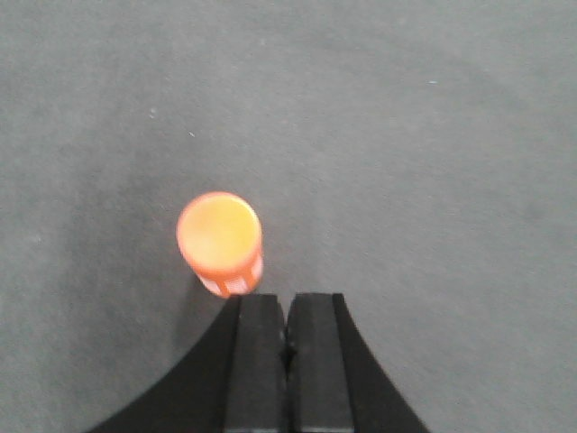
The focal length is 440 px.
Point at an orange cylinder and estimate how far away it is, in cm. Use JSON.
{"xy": [219, 232], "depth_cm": 24.6}
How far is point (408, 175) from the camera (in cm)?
34.1
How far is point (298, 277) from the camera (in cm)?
30.8
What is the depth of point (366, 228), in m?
0.322
